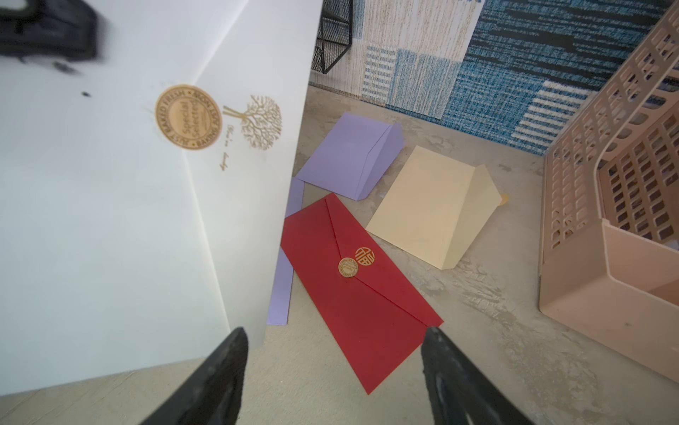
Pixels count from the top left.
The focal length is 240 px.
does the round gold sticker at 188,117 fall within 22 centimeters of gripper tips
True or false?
True.

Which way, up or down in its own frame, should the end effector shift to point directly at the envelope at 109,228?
Up.

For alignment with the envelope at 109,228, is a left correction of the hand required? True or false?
True.

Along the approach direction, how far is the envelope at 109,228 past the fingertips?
Approximately 22 millimeters.

